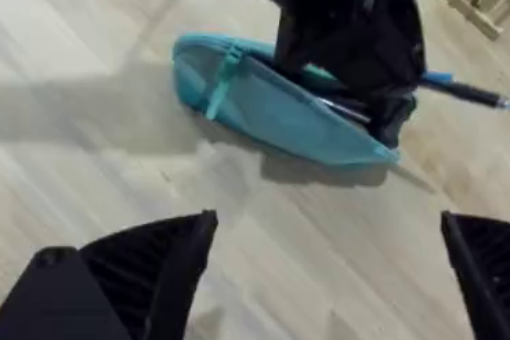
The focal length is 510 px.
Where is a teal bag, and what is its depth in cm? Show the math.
Pixel: (232, 89)
Edge pixels: (173, 54), (376, 139)
Size in pixels = sqrt((376 - 173)**2 + (139 - 54)**2) = 220 px
Real size ~ 20.3 cm
Depth = focal length * real size / size in pixels = 510 * 20.3 / 220 = 47.1 cm
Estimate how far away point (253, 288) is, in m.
0.471
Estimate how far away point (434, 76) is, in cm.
38.1
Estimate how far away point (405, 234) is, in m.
0.529
